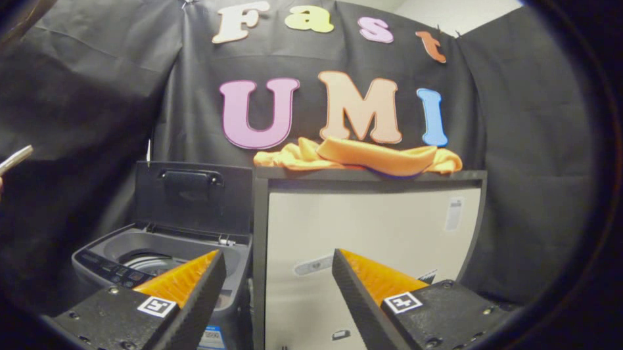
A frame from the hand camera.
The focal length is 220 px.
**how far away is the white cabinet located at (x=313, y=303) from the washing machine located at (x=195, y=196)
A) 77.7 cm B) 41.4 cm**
B

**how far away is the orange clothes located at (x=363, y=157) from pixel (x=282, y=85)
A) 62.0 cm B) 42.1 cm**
A

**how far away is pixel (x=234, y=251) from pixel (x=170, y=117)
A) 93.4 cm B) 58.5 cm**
B

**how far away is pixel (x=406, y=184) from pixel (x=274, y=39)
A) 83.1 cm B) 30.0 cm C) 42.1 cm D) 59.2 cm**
A

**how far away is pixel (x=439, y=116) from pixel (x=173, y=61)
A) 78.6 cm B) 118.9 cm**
B

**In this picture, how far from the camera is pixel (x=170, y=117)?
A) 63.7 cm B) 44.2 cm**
A

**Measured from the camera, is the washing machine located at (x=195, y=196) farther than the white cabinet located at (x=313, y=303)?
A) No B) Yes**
B

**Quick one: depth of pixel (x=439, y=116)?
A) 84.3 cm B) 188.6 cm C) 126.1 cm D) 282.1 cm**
A

